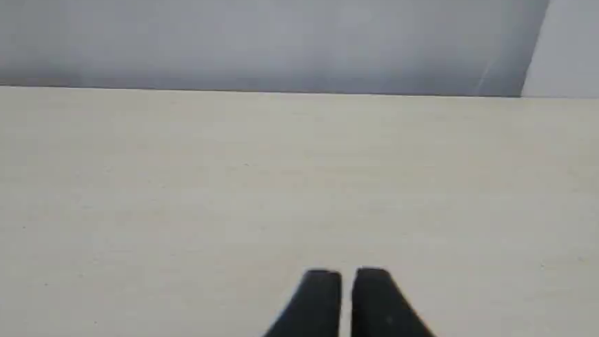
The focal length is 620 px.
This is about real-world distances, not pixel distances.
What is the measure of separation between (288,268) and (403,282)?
3.12 inches

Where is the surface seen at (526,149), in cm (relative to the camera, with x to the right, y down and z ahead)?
(22.2, -1.9, 59.3)

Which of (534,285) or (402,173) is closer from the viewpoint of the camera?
(534,285)

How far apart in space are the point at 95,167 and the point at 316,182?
0.620ft

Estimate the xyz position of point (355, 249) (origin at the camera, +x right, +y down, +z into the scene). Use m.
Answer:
(0.040, 0.059, 0.444)

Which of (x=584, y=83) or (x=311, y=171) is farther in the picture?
(x=584, y=83)

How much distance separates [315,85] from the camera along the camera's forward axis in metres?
0.727

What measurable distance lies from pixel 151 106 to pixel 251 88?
12.7 centimetres

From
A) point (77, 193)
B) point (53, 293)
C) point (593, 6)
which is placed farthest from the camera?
point (593, 6)

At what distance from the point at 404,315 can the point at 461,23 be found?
2.108 ft

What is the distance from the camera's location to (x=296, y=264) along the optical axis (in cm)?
42.7

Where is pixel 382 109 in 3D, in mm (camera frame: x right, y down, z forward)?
(90, -64, 665)

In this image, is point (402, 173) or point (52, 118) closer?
point (402, 173)

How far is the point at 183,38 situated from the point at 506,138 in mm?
364

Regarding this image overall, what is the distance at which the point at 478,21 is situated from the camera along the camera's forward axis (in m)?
0.685

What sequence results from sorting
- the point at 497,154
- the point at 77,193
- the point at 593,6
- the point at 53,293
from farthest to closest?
the point at 593,6
the point at 497,154
the point at 77,193
the point at 53,293

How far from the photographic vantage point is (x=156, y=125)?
0.613 metres

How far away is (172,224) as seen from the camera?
1.531 feet

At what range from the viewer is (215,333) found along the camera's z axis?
1.213 ft

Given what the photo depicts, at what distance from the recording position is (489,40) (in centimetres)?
69.6

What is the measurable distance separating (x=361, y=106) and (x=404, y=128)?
0.068 m

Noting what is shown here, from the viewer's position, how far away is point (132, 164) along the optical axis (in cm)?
54.6

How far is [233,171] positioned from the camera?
21.21 inches
